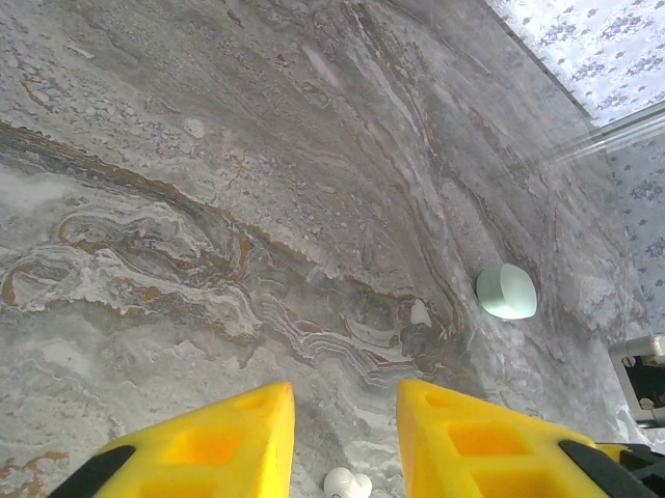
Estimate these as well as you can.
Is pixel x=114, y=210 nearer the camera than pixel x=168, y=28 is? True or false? true
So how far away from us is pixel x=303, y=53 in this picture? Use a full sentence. The photo places pixel x=303, y=53 at a depth of 266 mm.
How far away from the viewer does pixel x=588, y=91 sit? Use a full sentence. The distance from the camera to pixel x=588, y=91 is 712 mm.
